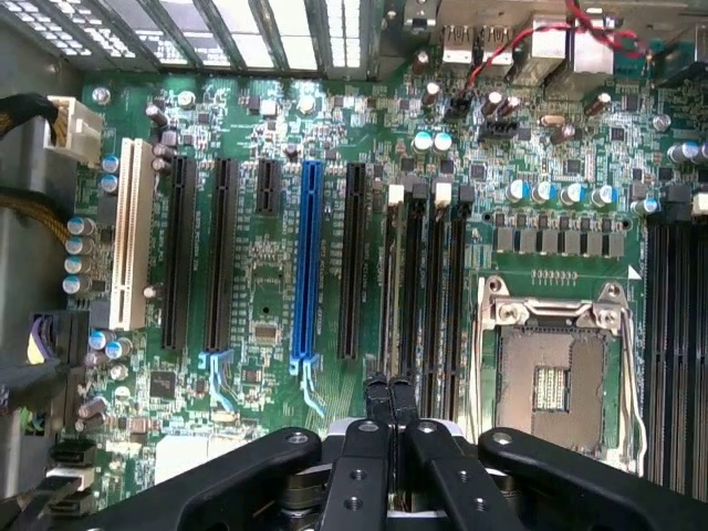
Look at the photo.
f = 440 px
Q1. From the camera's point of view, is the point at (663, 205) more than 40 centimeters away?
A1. No.

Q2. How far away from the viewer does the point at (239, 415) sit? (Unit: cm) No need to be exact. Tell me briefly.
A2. About 21 centimeters from the camera.

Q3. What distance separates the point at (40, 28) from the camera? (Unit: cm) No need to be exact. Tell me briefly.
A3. Roughly 18 centimeters.

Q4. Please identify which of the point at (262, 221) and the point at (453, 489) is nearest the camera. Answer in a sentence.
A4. That's the point at (453, 489).

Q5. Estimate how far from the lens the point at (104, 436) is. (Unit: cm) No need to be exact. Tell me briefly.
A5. Maybe 21 centimeters.

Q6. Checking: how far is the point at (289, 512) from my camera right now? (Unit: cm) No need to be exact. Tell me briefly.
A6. Close to 10 centimeters.

